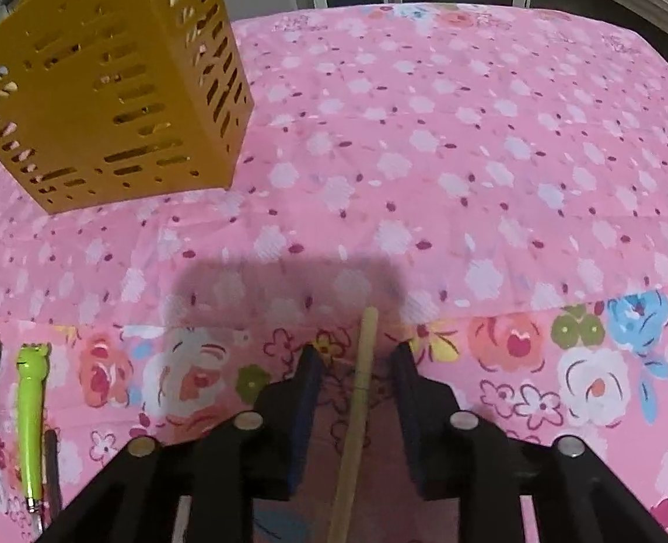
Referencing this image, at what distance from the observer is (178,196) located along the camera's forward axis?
175mm

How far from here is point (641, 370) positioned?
0.343ft

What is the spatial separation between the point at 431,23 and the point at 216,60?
7.57 inches

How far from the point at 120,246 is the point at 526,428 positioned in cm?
20.1

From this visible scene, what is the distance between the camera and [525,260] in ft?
0.443

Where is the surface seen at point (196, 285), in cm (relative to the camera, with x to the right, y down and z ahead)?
(-6.0, 0.6, 14.8)

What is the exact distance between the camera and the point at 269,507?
106 millimetres

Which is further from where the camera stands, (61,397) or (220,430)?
(61,397)

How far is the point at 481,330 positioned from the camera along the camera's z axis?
125mm

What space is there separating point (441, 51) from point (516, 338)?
205 mm

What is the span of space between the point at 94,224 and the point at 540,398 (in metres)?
0.238

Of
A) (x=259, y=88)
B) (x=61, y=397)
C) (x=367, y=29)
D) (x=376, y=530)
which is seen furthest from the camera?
(x=367, y=29)

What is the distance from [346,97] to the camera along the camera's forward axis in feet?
0.639

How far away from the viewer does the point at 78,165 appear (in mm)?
155

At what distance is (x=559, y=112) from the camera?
176 millimetres

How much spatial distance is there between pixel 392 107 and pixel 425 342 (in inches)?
5.27

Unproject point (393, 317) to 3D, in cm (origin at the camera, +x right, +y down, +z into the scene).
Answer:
(2.2, 1.7, 13.2)

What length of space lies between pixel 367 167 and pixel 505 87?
4.61 inches

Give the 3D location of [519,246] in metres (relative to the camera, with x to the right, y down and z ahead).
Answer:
(0.079, -0.010, 0.138)

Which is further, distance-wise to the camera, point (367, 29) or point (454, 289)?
point (367, 29)

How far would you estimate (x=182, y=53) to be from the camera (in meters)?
0.116

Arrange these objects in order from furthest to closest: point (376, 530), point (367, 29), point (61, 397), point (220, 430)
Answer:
1. point (367, 29)
2. point (61, 397)
3. point (376, 530)
4. point (220, 430)

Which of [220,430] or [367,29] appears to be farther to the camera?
[367,29]
